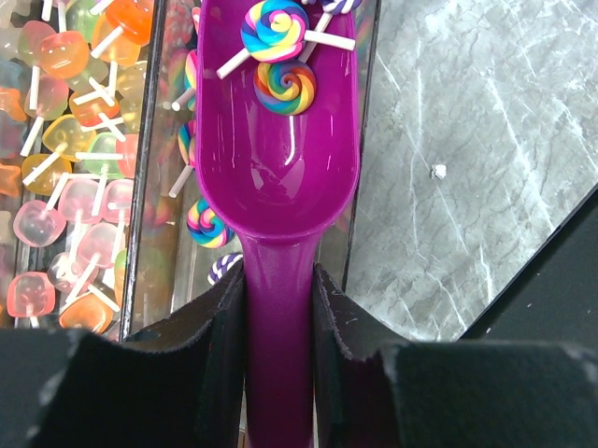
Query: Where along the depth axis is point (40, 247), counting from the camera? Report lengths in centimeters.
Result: It's 17.9 centimeters away.
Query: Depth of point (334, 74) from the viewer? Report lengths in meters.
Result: 0.145 meters.
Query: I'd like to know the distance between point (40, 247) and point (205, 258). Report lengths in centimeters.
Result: roughly 8.0 centimeters
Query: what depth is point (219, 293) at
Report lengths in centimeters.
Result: It's about 10.5 centimeters away.
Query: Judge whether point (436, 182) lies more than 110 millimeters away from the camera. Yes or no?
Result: Yes
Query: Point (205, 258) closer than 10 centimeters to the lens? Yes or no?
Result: No
